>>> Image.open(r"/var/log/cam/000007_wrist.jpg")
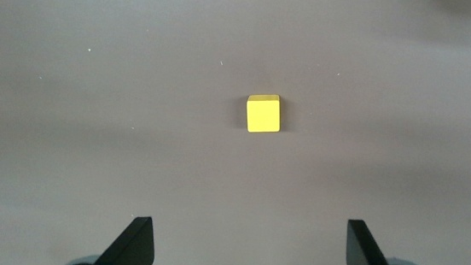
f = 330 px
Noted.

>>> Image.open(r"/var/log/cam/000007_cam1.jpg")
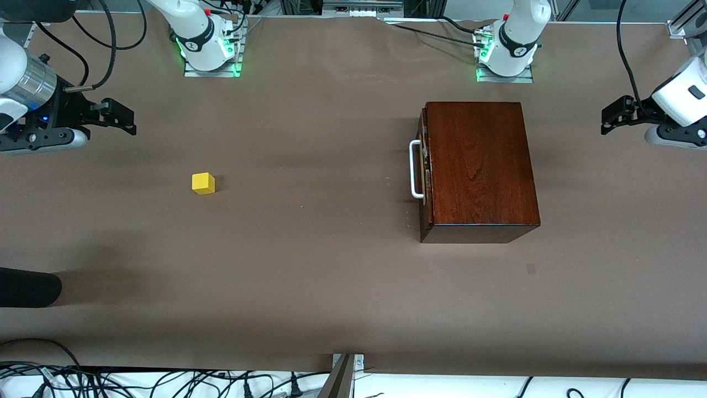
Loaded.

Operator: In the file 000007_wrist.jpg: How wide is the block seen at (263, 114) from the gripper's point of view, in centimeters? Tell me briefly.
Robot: 5.1 centimetres, roughly.
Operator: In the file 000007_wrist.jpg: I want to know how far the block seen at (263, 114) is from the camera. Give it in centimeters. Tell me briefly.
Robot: 50.8 centimetres from the camera.
